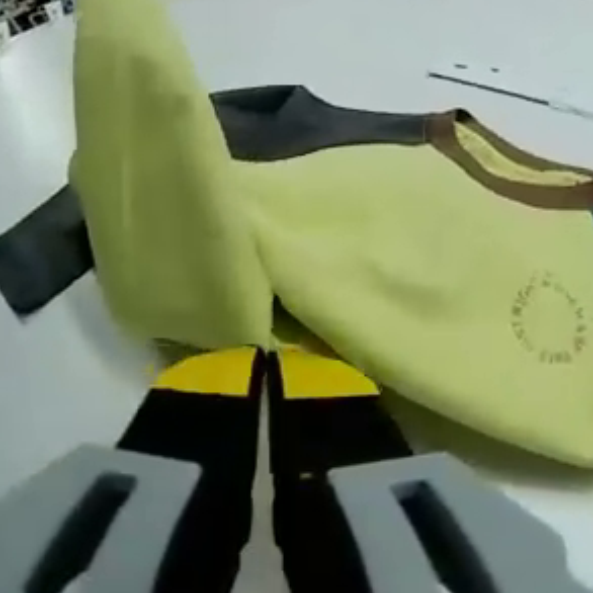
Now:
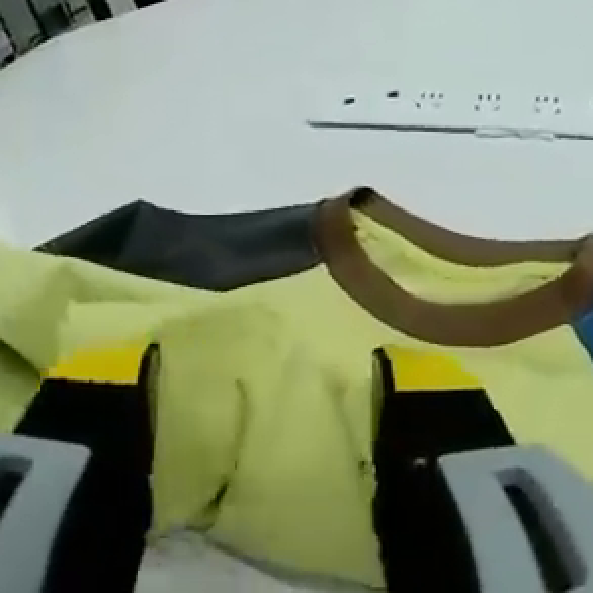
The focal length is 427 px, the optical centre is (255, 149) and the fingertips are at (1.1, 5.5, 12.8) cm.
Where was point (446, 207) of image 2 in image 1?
[518, 137]
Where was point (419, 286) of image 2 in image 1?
[493, 168]
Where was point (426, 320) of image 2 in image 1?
[495, 185]
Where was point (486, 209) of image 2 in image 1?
[545, 145]
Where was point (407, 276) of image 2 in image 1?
[486, 161]
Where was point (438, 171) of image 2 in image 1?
[516, 120]
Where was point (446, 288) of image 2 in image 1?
[510, 173]
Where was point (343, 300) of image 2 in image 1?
[441, 163]
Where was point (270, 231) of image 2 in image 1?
[391, 122]
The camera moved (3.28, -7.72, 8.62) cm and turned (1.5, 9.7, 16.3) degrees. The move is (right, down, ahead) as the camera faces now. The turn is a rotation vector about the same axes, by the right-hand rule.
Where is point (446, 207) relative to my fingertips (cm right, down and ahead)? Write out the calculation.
In image 1: (518, 137)
Lens distortion: too large to triangulate
Depth by eye ≈ 20.5 cm
Right of the camera ≈ 9.9 cm
Down from the camera ≈ 3.0 cm
Offset = (right, down, depth) − fingertips = (9.9, 3.0, 20.5) − (1.1, 5.5, 12.8) = (8.8, -2.5, 7.7) cm
Would the fingertips close on that exact spot? no
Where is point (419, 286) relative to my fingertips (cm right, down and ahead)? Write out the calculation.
In image 1: (493, 168)
Lens distortion: too large to triangulate
Depth by eye ≈ 16.7 cm
Right of the camera ≈ 7.0 cm
Down from the camera ≈ 5.9 cm
Offset = (right, down, depth) − fingertips = (7.0, 5.9, 16.7) − (1.1, 5.5, 12.8) = (5.9, 0.4, 3.9) cm
Would the fingertips close on that exact spot? no
